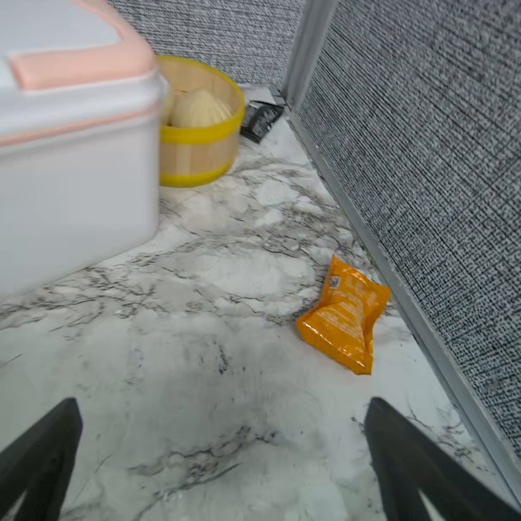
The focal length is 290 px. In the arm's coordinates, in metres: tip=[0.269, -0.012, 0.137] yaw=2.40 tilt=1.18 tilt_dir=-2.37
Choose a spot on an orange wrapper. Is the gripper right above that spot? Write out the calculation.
Orange wrapper: pixel (341, 320)
Going straight down, the gripper lands at: (196, 469)
Error right in the image ≈ 0.116 m
Error up in the image ≈ 0.101 m
Image right, in the arm's axes = (cos(yaw), sin(yaw)) = (cos(2.40), sin(2.40)) = (-0.737, 0.675)
Image up, in the arm's axes = (-sin(yaw), cos(yaw)) = (-0.675, -0.737)
Move = error right * image right + error up * image up = 0.116 * (-0.737, 0.675) + 0.101 * (-0.675, -0.737) = (-0.154, 0.004) m
New position = tip + move = (0.269, -0.012) + (-0.154, 0.004) = (0.115, -0.008) m
Distance to move = sqrt((-0.154)^2 + 0.004^2) = 0.154 m
Lined up (within 0.02 m)? 0.154 >= 0.02, so no
